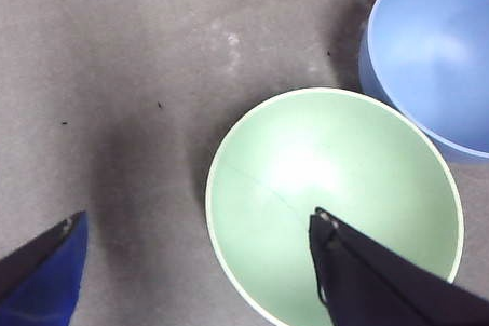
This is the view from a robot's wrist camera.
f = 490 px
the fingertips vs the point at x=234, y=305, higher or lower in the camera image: Higher
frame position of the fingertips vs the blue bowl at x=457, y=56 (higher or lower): Lower
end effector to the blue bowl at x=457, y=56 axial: 0.28 m
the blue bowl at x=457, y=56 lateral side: Right
